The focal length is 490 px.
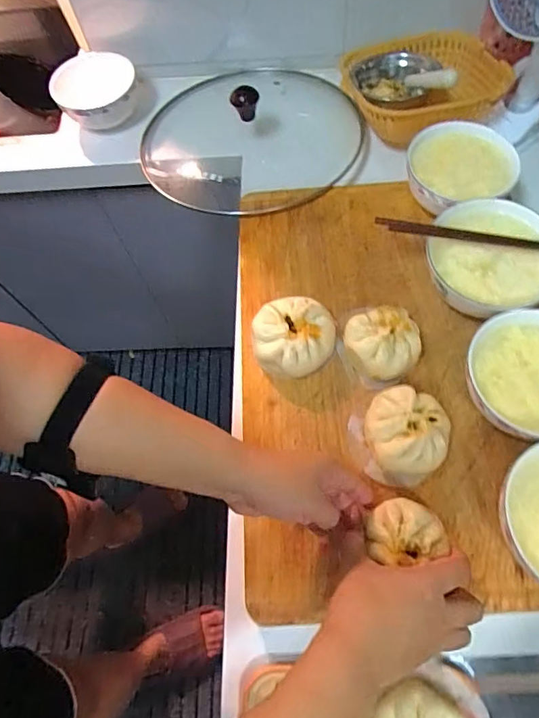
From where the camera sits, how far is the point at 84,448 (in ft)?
1.168

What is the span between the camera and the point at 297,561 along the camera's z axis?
456mm

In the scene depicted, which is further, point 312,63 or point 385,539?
point 312,63

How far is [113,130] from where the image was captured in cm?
74.1

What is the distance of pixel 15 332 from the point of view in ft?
1.156

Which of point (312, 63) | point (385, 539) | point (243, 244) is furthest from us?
point (312, 63)

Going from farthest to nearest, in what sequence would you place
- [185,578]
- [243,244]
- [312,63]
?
[185,578]
[312,63]
[243,244]

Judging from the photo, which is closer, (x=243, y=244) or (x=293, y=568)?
(x=293, y=568)

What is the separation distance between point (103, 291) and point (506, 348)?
80.5cm

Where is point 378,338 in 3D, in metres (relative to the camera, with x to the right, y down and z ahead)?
(0.111, -0.022, 0.491)

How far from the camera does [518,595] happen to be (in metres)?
0.434

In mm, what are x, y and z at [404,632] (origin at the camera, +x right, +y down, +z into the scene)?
(93, 185, 343)

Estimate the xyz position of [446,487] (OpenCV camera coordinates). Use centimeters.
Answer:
(16.9, 12.2, 47.0)

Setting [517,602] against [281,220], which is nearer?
[517,602]

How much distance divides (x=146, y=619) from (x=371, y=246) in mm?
1071

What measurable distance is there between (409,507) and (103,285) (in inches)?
31.23

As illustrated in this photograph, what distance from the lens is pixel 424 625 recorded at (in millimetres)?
353

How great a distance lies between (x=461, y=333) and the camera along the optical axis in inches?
21.05

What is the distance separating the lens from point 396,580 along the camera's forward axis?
1.184ft

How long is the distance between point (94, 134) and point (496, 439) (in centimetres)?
71.4

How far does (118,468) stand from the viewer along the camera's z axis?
369mm

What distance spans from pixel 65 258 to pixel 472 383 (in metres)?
0.804

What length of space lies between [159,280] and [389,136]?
21.17 inches
